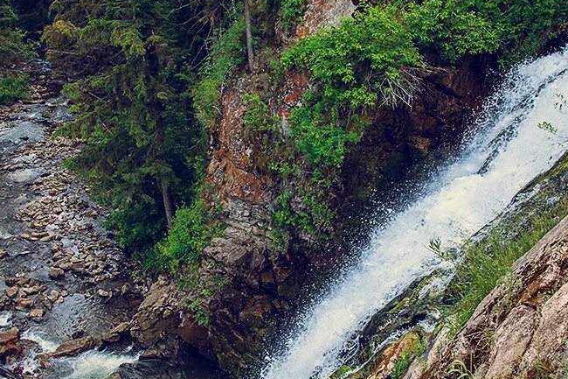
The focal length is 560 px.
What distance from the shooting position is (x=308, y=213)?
49.7 ft

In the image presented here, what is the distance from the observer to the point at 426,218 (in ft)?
41.7

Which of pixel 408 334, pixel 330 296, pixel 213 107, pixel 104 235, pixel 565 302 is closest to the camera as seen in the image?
pixel 565 302

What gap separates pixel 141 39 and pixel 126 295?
8.00 meters

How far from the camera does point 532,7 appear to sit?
15.1 meters

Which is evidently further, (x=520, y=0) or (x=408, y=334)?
(x=520, y=0)

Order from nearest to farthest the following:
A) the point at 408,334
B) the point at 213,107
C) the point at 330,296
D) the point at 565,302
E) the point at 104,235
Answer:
the point at 565,302
the point at 408,334
the point at 330,296
the point at 213,107
the point at 104,235

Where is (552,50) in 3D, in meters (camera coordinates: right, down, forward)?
(6.56, -3.37, 14.58)

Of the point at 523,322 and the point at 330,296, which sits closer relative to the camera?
the point at 523,322

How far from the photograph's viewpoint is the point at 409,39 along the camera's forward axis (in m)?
14.8

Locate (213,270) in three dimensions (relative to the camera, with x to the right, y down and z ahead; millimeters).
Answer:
(-1956, 2258, 15269)

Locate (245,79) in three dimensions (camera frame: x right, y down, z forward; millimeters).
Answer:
(-1160, -3166, 16528)

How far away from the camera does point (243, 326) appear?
49.6ft

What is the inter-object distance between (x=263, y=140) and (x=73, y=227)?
983 centimetres

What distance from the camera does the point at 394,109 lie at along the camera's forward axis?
15.0 meters

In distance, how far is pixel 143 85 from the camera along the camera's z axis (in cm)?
1659

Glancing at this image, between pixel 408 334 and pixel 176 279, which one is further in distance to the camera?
pixel 176 279

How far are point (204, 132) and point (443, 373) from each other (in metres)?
13.4

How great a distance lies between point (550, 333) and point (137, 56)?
14.7 meters

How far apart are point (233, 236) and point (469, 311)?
9974mm

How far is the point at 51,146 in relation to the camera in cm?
2786

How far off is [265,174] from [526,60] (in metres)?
7.24

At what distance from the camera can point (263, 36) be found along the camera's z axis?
16655 millimetres
